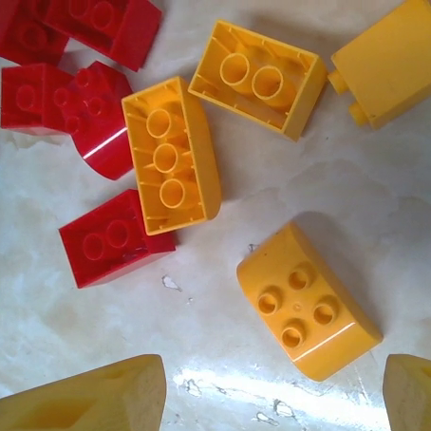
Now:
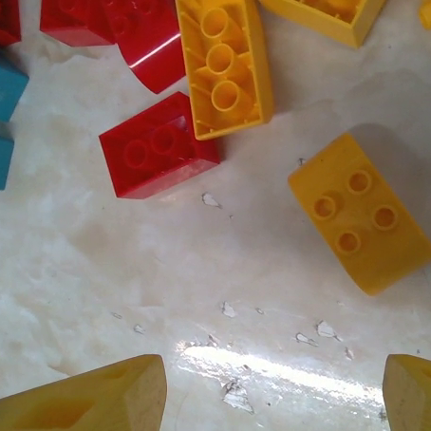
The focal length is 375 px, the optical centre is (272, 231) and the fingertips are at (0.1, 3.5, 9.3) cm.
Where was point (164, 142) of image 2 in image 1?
[119, 236]
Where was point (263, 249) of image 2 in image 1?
[221, 329]
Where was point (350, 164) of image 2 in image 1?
[290, 261]
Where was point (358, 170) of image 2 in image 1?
[297, 267]
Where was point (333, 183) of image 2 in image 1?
[276, 279]
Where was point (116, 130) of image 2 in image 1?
[73, 224]
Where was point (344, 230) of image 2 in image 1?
[287, 325]
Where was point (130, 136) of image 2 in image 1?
[87, 229]
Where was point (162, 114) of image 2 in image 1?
[115, 209]
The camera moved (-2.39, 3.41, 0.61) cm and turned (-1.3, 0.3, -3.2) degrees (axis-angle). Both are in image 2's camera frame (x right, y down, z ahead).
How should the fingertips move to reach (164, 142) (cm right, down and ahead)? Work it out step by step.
Match in image 1: (119, 236)
Lens distortion: small
Corrected for the turn = (119, 236) rotated by (1.3, -0.3, 3.2) degrees = (117, 219)
Disparity in y = 219 − 142 = 77 px
Pixels from centre = 219 − 231 = -12 px
Depth = (focal length × move down − pixels from centre × move ahead) / disparity = (375 × 3.41 − (-12) × 0.61) / 77 = (1278.75 − (-7.32)) / 77 = 1286.07 / 77 = 16.7 cm
Right of the camera = (x − centre x) × depth / focal length = (164 − 272) × 16.7 / 375 = -4.8 cm
Down from the camera = (y − centre y) × depth / focal length = (142 − 231) × 16.7 / 375 = -4.0 cm
From the fingertips = (right, down, depth) − fingertips = (-4.8, -4.0, 16.7) − (0.1, 3.5, 9.3) = (-4.9, -7.5, 7.4) cm
Would the fingertips close on that exact spot? no
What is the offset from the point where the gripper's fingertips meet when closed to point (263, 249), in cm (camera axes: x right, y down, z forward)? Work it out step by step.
Match in image 1: (221, 329)
Lens distortion: small
Corrected for the turn = (221, 329) rotated by (1.3, -0.3, 3.2) degrees = (214, 317)
Disparity in y = 317 − 249 = 68 px
Pixels from centre = 317 − 231 = 86 px
Depth = (focal length × move down − pixels from centre × move ahead) / disparity = (375 × 3.41 − 86 × 0.61) / 68 = (1278.75 − 52.46) / 68 = 1226.29 / 68 = 18.0 cm
Right of the camera = (x − centre x) × depth / focal length = (263 − 272) × 18.0 / 375 = -0.4 cm
Down from the camera = (y − centre y) × depth / focal length = (249 − 231) × 18.0 / 375 = 0.9 cm
From the fingertips = (right, down, depth) − fingertips = (-0.4, 0.9, 18.0) − (0.1, 3.5, 9.3) = (-0.5, -2.6, 8.7) cm
Would the fingertips close on that exact spot? no
